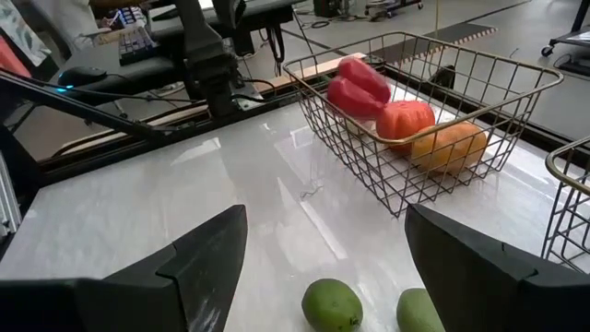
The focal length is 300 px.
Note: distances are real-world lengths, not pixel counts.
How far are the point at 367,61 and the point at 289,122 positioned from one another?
0.963ft

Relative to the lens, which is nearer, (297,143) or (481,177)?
(481,177)

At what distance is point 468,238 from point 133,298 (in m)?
0.08

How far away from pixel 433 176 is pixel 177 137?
0.50 metres

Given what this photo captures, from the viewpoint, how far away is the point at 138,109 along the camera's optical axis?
841 mm

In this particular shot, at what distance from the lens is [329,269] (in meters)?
0.32

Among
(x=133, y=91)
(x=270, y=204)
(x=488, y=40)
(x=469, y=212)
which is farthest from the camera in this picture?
(x=488, y=40)

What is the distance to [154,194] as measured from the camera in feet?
1.62

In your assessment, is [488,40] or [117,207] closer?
[117,207]

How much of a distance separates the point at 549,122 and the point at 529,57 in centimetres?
120.5

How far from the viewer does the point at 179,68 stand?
0.99 m

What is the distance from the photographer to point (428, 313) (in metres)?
0.23

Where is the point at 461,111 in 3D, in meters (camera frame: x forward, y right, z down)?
(0.527, 0.289, -0.100)

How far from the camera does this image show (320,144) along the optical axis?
524mm

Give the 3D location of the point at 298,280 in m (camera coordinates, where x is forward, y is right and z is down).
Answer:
(0.317, 0.000, 0.120)

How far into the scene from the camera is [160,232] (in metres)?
0.41

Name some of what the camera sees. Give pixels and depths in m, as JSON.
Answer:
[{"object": "orange-red tomato", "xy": [404, 117], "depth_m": 0.419}, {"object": "orange fruit", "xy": [450, 146], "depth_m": 0.357}]

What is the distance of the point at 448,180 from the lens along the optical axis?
39.8cm
